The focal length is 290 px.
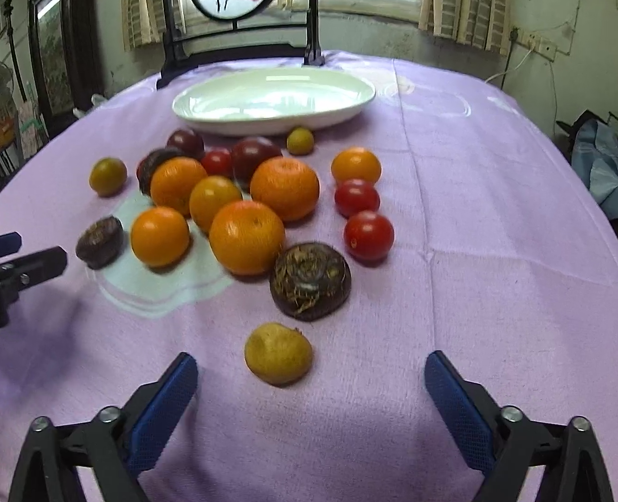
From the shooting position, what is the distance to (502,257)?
165mm

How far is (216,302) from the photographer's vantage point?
0.492 ft

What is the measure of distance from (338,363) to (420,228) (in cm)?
11.1

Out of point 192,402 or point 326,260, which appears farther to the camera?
point 326,260

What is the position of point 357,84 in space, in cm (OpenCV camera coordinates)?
(6.7, -23.3, 34.6)

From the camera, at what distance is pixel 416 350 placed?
0.421 feet

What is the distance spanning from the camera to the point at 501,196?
0.212 m

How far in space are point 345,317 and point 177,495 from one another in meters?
0.123

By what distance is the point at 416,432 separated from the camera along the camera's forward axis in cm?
10.1

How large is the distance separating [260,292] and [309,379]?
5.6 centimetres

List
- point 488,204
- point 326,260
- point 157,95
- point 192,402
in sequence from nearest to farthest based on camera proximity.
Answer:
point 192,402, point 326,260, point 488,204, point 157,95

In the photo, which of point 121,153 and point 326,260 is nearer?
point 326,260

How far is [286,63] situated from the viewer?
1.715 feet

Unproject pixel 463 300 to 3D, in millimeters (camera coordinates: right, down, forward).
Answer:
(89, 27, 145)

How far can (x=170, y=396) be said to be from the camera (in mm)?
83

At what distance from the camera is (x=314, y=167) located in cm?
24.0

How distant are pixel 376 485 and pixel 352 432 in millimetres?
27

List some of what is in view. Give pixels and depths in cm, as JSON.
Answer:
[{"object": "small yellow fruit", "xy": [278, 353], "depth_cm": 10.9}, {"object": "empty white plate", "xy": [273, 128], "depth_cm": 24.6}]
